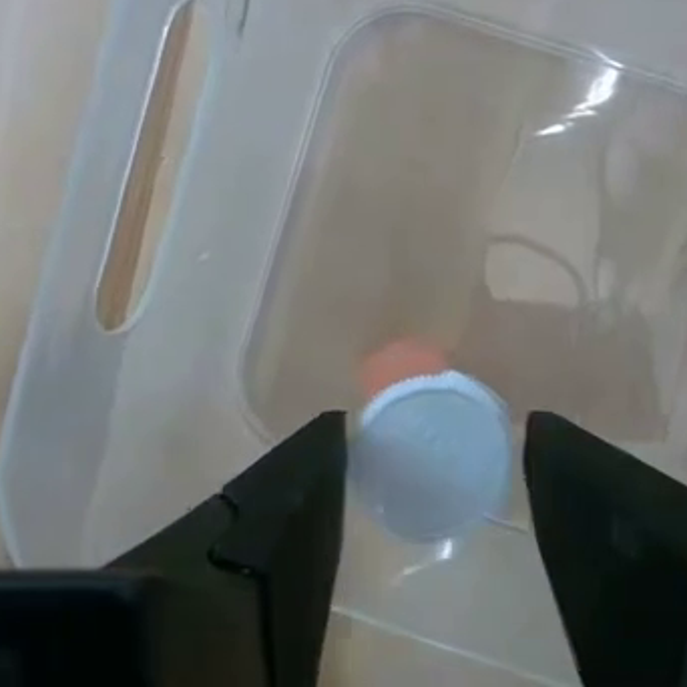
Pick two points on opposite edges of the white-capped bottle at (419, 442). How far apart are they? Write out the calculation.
Physical size: about 2.5 cm
Edge pixels: (356, 432), (511, 457)
Size in pixels = sqrt((511 - 356)^2 + (457 - 432)^2) = 157 px
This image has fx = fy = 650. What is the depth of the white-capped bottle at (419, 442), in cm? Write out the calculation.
Distance from the camera = focal length * physical size / size in pixels = 650 * 2.5 / 157 = 10.4 cm
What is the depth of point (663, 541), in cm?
6.5
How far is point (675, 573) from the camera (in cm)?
6.2
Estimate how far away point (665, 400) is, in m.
0.166
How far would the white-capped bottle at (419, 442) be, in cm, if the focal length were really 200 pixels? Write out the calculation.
Distance from the camera = focal length * physical size / size in pixels = 200 * 2.5 / 157 = 3.2 cm
